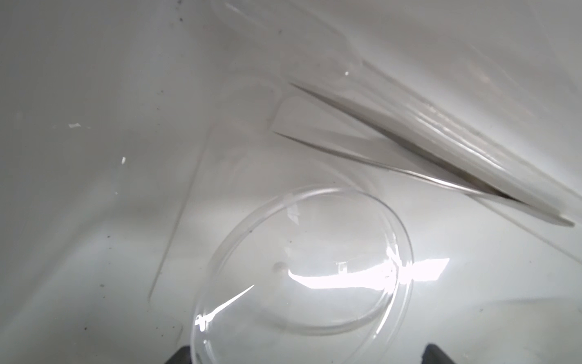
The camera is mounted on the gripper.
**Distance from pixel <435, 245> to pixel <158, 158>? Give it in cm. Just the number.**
13.0

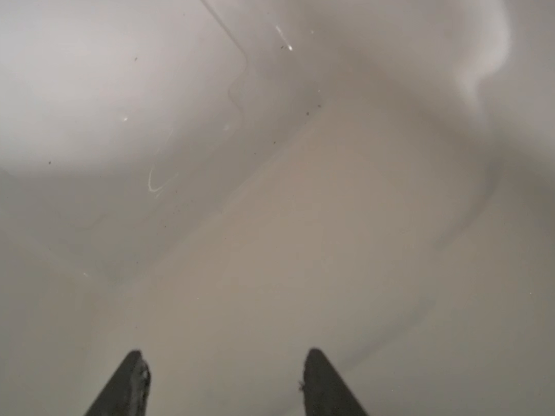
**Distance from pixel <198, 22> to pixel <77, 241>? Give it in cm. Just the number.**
14.3

